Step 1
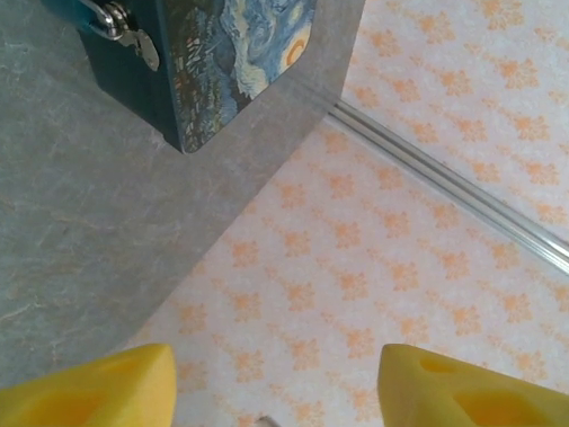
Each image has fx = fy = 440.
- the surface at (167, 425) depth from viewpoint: 9cm.
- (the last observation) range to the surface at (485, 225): 83cm.
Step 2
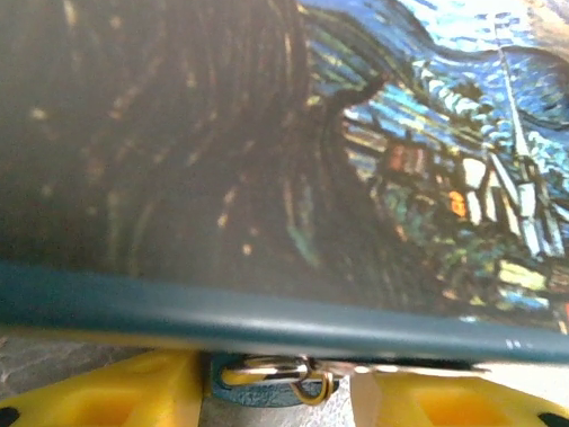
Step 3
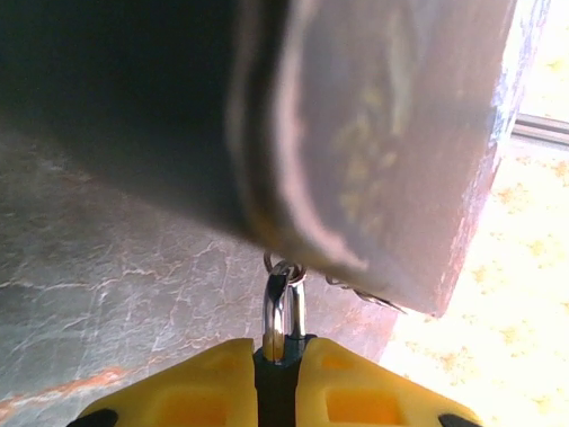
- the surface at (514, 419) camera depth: 61cm.
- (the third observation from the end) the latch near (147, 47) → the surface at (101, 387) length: 16cm.
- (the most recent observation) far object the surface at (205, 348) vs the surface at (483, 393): The surface at (483, 393).
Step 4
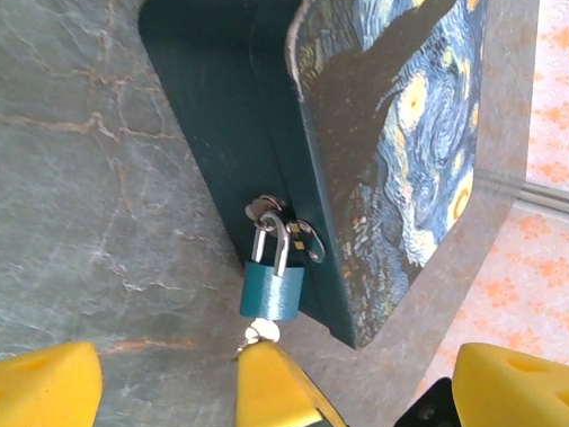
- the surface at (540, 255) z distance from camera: 79cm.
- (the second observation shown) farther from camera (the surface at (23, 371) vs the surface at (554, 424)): The surface at (23, 371).
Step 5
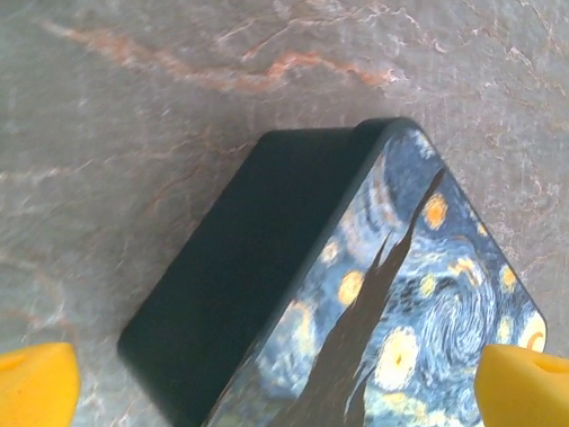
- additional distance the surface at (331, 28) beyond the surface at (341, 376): 8cm.
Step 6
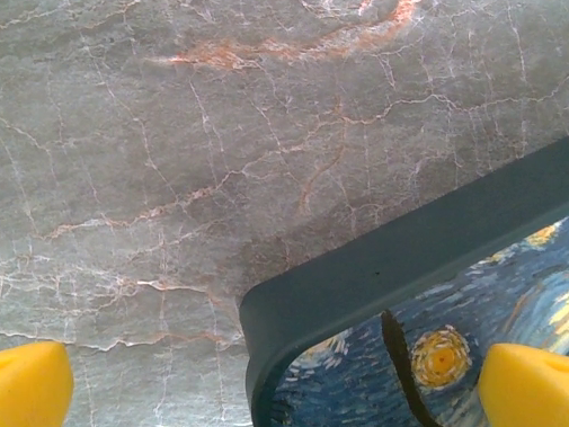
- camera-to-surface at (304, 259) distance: 16cm.
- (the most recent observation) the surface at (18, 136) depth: 15cm.
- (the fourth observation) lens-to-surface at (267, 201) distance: 17cm.
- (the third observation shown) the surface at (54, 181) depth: 9cm.
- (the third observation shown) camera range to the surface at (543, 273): 67cm.
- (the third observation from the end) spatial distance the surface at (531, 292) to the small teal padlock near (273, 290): 73cm.
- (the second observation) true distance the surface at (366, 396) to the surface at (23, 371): 7cm.
